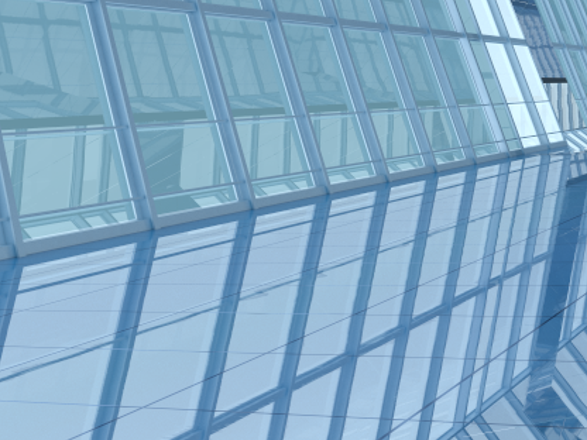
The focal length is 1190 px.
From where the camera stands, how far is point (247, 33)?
38390 mm

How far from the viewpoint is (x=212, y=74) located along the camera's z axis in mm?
14124

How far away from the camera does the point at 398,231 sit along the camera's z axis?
10559mm

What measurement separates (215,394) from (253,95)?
33239 mm

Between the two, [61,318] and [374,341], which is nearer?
[374,341]

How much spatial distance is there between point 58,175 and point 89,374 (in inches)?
1507

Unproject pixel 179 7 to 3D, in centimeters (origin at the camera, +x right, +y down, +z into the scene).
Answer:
(-131, -227, 1382)

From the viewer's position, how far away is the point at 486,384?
486 centimetres

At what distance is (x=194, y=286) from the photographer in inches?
315

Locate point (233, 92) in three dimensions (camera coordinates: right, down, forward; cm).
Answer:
(-188, -371, 3837)

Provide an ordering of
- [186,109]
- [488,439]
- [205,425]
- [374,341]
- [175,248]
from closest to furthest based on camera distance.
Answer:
[488,439] → [205,425] → [374,341] → [175,248] → [186,109]

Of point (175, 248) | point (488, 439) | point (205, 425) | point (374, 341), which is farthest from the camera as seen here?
point (175, 248)

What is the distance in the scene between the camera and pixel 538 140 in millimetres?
23210

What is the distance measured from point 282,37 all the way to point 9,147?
3028 centimetres

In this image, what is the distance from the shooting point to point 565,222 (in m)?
10.5

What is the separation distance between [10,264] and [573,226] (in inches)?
172

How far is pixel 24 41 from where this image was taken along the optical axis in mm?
44145

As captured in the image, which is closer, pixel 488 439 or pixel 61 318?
pixel 488 439

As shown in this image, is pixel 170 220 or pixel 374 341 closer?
pixel 374 341

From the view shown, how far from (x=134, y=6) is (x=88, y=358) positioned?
7.78 m

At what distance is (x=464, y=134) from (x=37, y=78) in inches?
1014

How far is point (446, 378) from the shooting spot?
16.4ft

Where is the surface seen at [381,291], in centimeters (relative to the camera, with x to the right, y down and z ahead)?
(49, 36, 732)
